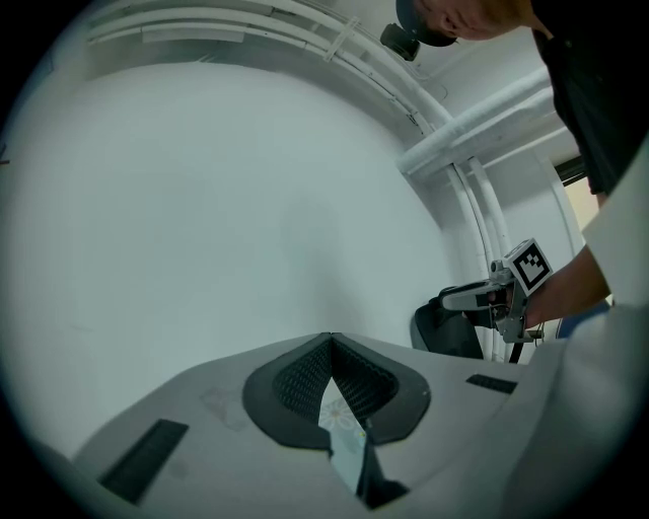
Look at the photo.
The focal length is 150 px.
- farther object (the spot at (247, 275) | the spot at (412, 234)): the spot at (412, 234)
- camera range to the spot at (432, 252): 93.7 centimeters
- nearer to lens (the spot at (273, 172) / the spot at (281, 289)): the spot at (281, 289)
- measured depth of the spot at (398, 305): 64.4 centimeters
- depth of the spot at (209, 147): 38.4 centimeters
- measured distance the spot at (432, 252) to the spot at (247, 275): 110.0 centimeters
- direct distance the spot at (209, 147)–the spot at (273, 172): 25.3 centimeters
